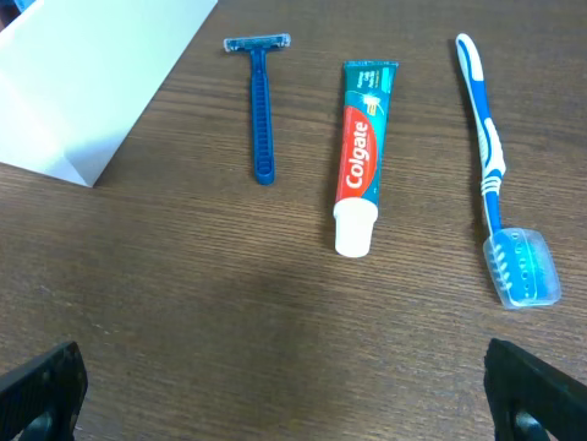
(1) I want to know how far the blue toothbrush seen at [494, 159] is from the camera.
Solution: 216 mm
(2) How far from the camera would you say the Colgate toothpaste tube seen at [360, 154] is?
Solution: 208 mm
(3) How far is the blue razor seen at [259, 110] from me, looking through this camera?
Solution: 245 mm
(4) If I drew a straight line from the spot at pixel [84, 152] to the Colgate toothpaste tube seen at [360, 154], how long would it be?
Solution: 150 mm
